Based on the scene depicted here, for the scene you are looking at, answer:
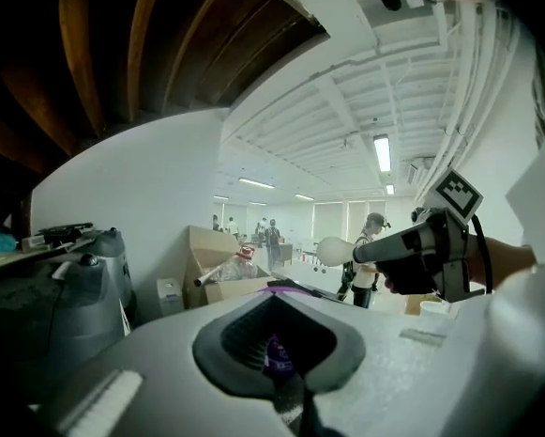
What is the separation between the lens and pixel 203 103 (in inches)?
44.66

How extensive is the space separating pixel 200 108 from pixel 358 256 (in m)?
1.727

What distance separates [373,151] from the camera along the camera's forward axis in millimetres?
2125

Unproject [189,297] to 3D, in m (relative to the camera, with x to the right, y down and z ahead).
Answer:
(-0.593, 0.560, 0.840)

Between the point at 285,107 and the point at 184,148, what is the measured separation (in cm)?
127.6

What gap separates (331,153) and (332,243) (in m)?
2.817

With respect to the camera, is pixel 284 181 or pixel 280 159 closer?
pixel 280 159

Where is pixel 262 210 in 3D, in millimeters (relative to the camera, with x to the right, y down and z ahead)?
(-403, -294, 5503)

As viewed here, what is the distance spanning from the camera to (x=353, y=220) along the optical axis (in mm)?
4740

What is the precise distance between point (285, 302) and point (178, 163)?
4.819 feet

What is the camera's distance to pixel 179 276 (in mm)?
1168

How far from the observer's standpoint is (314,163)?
303.4 cm

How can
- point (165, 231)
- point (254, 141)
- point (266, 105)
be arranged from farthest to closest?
point (254, 141) > point (266, 105) > point (165, 231)

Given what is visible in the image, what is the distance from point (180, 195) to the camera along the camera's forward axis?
3.833 feet

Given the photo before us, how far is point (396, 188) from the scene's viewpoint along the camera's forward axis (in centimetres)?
359.1

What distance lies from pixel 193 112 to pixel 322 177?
3.404 m

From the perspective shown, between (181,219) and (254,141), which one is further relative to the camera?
(254,141)

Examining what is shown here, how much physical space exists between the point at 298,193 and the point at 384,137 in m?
3.590

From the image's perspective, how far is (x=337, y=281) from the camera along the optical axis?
258.3 centimetres

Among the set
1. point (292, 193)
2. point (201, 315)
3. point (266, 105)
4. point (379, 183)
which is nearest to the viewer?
point (201, 315)

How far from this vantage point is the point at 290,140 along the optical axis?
2236 millimetres

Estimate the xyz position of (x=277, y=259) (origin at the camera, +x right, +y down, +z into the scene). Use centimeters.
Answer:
(15.5, 135.3, 451.7)

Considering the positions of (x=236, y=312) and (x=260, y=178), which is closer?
(x=236, y=312)
